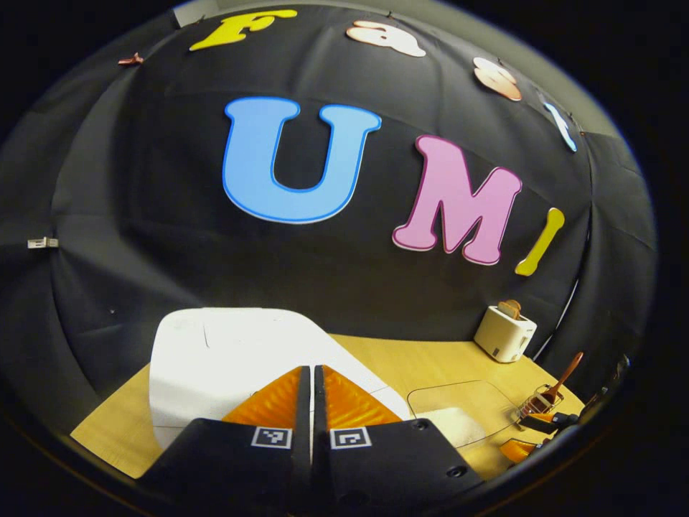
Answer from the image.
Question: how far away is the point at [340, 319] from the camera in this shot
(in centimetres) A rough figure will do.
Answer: ~60 cm

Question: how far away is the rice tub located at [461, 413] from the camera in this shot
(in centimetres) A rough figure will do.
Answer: ~33 cm

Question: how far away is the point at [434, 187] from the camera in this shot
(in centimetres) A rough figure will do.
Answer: ~47 cm

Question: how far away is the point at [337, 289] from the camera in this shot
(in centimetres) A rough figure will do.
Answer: ~56 cm

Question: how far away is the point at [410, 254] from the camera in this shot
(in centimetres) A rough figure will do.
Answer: ~54 cm

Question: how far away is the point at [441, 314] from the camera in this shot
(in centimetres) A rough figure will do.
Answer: ~65 cm

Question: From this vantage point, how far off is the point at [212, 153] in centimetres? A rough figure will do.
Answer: ~37 cm

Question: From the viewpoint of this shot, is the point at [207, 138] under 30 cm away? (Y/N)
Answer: N

